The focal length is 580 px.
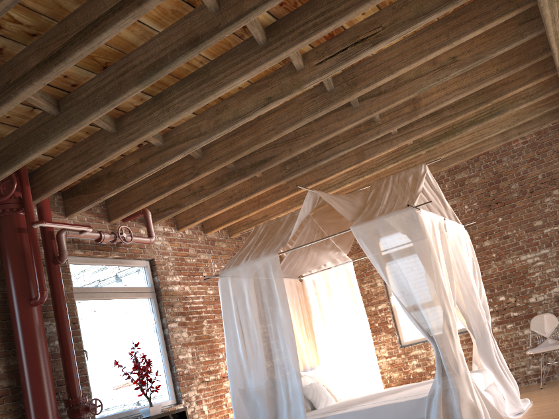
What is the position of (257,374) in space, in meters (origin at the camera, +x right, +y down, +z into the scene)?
(-0.21, 1.61, 5.63)

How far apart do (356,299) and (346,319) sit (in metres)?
0.28

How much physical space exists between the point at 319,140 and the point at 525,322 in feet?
13.0

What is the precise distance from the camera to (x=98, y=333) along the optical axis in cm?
633

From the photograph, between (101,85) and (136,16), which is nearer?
(136,16)

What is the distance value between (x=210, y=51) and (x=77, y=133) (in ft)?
4.97

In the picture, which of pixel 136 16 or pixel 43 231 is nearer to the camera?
pixel 136 16

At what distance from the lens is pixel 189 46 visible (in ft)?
13.8

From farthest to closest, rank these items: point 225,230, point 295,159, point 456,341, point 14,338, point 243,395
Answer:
1. point 225,230
2. point 295,159
3. point 243,395
4. point 14,338
5. point 456,341

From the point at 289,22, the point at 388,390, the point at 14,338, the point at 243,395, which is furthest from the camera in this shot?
the point at 388,390

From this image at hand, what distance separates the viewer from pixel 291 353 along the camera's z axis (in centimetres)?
547

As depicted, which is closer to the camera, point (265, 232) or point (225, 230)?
point (265, 232)

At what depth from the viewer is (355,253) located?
913cm

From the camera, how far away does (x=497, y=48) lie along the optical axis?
541 centimetres

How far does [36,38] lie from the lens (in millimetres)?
4091

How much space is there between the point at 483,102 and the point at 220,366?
4.64 meters

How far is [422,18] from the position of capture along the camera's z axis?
15.0ft

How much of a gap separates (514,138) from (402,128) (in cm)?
205

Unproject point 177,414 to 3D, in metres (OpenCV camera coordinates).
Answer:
(-1.14, 2.31, 6.49)

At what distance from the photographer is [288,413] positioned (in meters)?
5.41

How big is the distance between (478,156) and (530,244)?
1.47m

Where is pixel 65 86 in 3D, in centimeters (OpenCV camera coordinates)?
(-162, -92, 467)

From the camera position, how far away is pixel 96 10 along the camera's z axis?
3.83 metres
